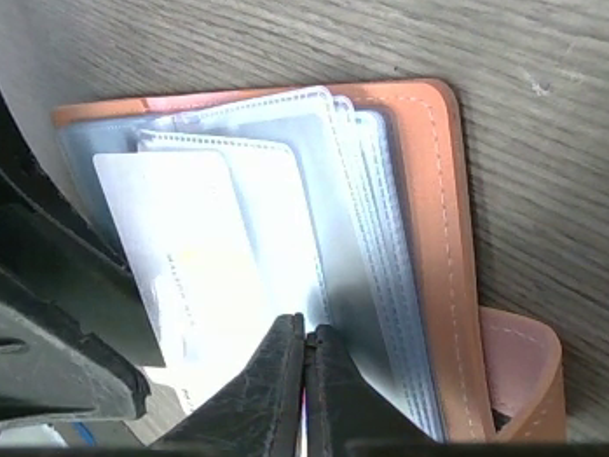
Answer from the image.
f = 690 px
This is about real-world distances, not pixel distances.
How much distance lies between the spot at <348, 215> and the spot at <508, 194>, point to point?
They're about 3.2cm apart.
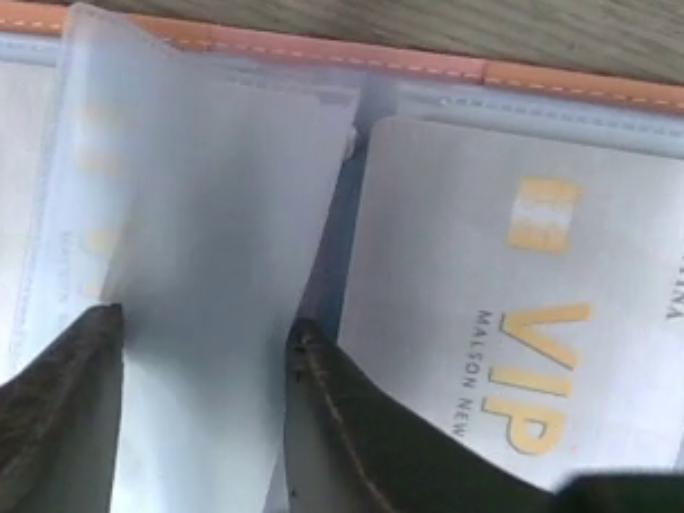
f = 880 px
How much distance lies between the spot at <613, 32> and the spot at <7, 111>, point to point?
They're about 9.6cm apart.
